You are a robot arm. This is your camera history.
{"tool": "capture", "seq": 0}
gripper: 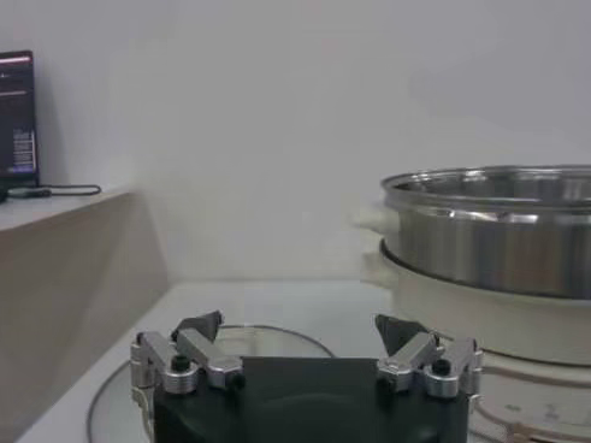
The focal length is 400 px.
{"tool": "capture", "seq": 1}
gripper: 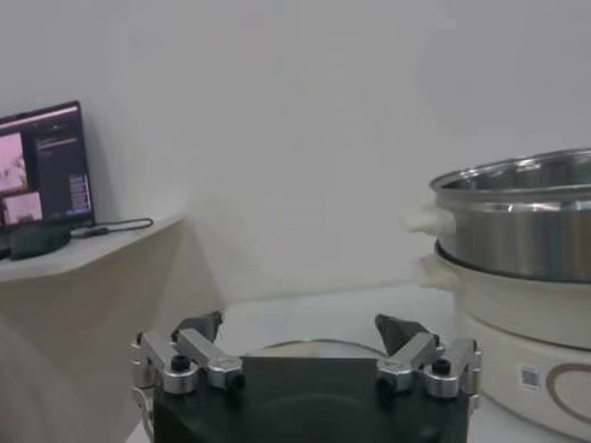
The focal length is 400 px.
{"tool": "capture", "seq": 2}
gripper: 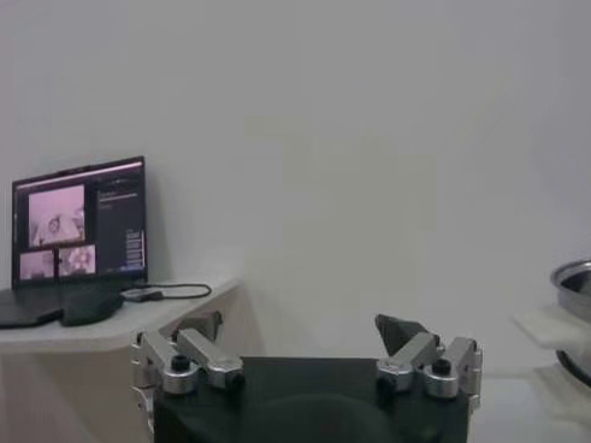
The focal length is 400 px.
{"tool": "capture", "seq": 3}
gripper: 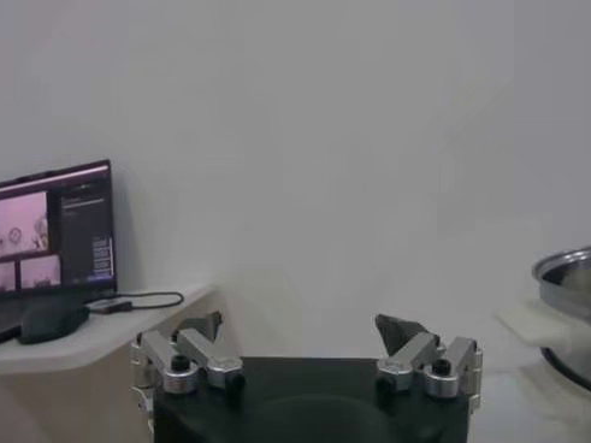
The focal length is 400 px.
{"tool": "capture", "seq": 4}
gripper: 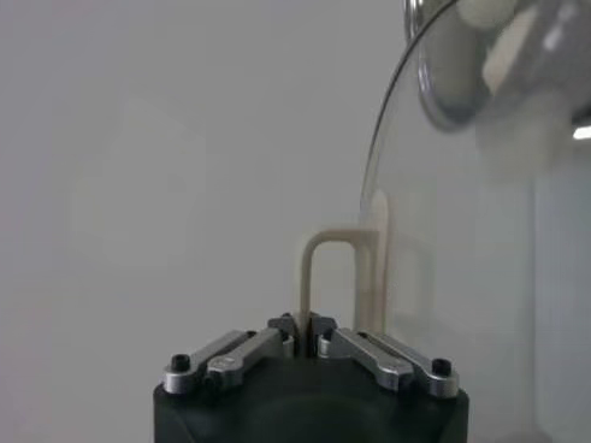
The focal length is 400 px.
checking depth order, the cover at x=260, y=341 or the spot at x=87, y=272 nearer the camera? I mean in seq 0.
the cover at x=260, y=341
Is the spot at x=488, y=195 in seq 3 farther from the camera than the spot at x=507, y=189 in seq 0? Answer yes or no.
yes
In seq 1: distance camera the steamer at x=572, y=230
29.5 centimeters
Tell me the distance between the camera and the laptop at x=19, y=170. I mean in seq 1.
81.8 centimeters
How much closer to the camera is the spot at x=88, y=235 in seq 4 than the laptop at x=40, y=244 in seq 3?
13.7 centimeters
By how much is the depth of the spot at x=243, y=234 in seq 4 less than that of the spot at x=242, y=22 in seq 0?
10.2 centimeters
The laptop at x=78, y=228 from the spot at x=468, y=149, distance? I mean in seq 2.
76.6 centimeters
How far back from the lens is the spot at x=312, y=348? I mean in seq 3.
70.1 centimeters
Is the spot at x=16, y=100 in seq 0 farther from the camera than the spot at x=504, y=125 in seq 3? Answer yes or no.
yes
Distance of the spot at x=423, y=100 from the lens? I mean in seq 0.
69.8 centimeters
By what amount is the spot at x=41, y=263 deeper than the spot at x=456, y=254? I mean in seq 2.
17.4 centimeters
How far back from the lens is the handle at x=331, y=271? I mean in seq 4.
59.8 centimeters
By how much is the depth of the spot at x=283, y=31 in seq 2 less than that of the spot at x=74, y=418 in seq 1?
23.7 centimeters
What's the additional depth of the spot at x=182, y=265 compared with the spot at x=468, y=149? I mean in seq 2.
14.7 centimeters
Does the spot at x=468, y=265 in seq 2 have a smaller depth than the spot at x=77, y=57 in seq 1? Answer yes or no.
yes
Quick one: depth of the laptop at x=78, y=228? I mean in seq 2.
81.4 centimeters
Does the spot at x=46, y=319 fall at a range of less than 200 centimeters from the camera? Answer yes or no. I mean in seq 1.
yes
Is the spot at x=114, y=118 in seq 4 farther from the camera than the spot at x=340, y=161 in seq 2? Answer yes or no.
no
